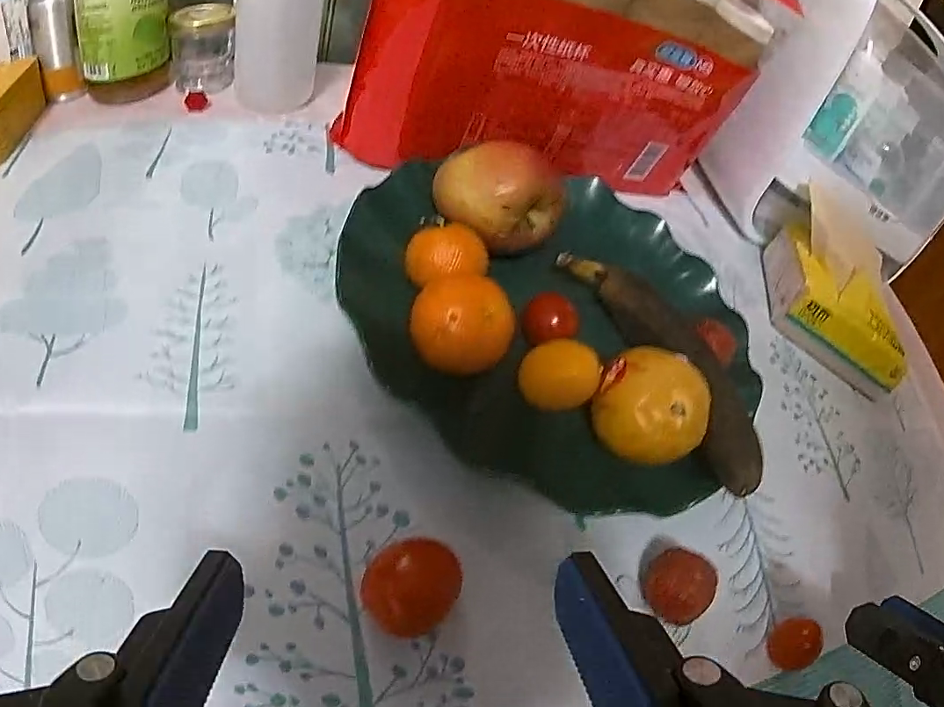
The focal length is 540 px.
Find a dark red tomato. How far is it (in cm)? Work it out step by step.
Pixel: (412, 581)
Edge pixels: (376, 620), (448, 548)
Apparent size = sqrt((448 - 376)**2 + (620 - 548)**2) = 102 px
Real size ~ 3.5 cm
Depth = focal length * real size / apparent size = 540 * 3.5 / 102 = 18.5 cm
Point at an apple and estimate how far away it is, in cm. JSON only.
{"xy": [500, 190], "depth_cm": 24.8}
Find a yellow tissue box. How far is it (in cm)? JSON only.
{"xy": [2, 106], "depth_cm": 26.2}
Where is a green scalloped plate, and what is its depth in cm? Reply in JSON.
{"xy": [481, 415], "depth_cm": 23.2}
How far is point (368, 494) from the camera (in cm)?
21.6
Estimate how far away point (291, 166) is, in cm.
31.7
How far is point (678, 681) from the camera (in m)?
0.070
